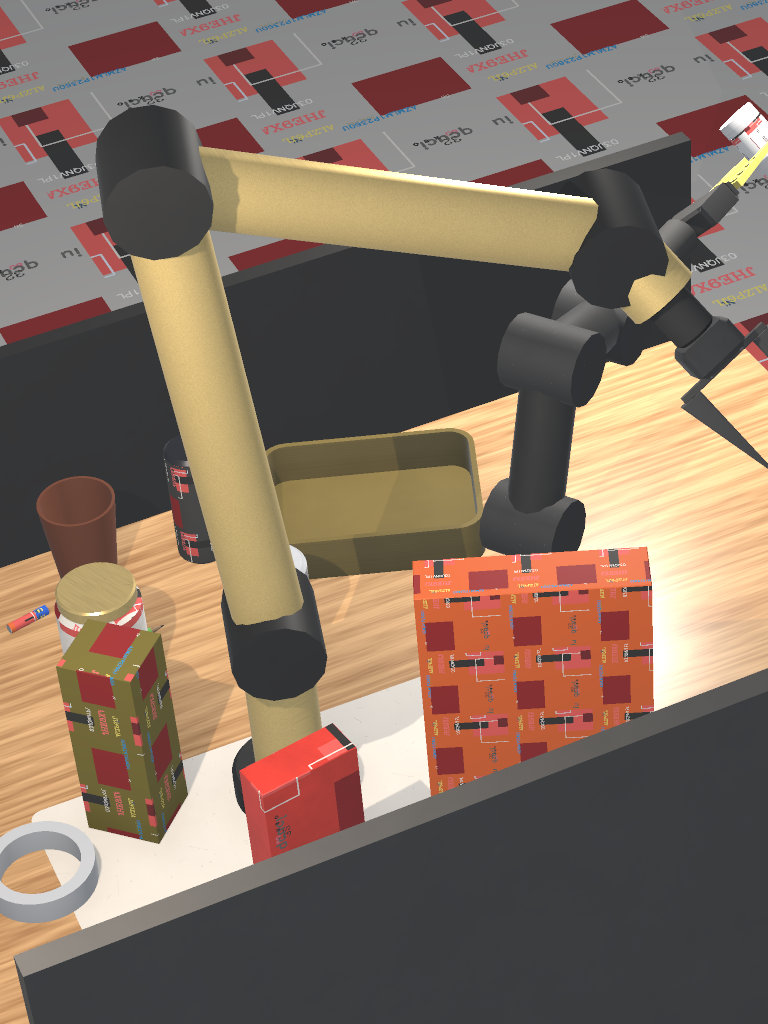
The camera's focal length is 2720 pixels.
The camera sees point <207, 368> at a depth of seven feet.
The camera sees point <639, 553> at a depth of seven feet.
The camera sees the cup seen at <79, 522> at a depth of nine feet.
The camera sees the box seen at <123, 730> at a depth of eight feet.
The camera sees the battery seen at <27, 619> at a depth of nine feet.
The camera sees point <39, 758> at a depth of eight feet.
